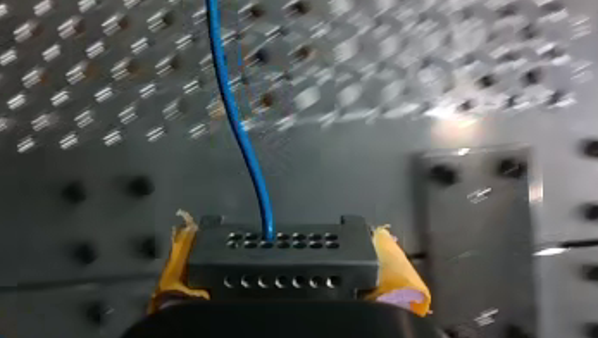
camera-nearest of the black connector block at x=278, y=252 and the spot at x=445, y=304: The black connector block at x=278, y=252
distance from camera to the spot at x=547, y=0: 23.3 cm
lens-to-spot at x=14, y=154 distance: 23.3 cm
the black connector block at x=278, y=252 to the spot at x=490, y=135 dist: 16.2 cm
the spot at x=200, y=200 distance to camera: 24.0 cm
